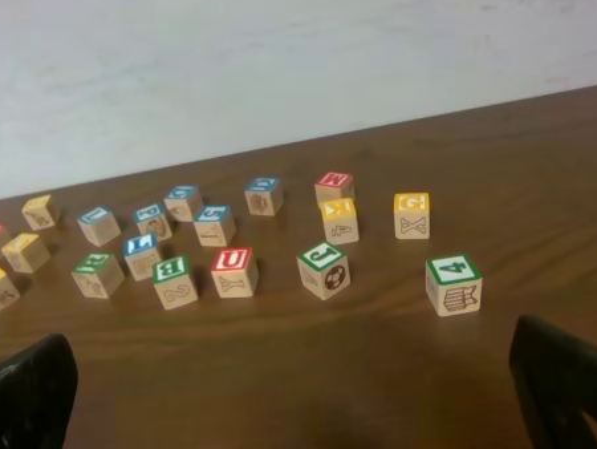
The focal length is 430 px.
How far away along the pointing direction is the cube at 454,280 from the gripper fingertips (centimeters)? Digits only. 17.6
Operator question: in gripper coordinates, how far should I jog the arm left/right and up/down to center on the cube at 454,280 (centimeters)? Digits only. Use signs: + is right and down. 11.8, 9.7
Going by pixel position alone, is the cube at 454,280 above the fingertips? yes
